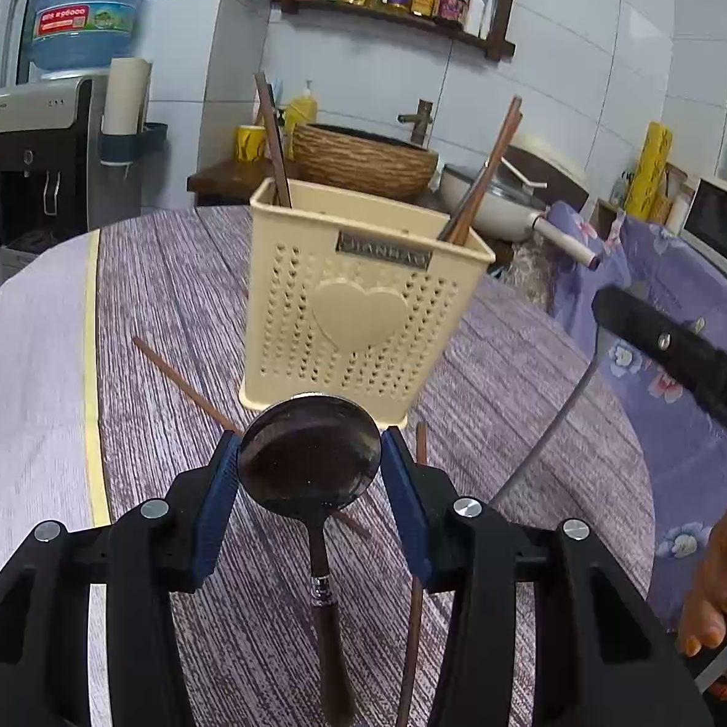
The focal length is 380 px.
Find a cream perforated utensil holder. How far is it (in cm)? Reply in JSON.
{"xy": [359, 309], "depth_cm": 21.8}
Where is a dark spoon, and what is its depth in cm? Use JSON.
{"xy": [310, 457], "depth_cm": 11.0}
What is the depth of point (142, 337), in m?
0.316
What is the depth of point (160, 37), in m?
0.642
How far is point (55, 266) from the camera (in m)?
0.381
